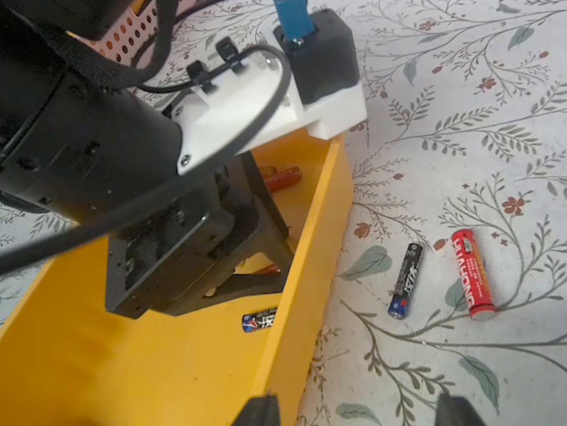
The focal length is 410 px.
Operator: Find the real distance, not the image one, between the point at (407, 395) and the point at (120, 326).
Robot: 194 mm
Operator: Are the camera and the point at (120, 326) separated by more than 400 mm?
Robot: no
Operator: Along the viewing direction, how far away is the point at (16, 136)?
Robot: 159 mm
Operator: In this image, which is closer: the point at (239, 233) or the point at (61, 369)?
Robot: the point at (239, 233)
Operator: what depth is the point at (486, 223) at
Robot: 234 mm
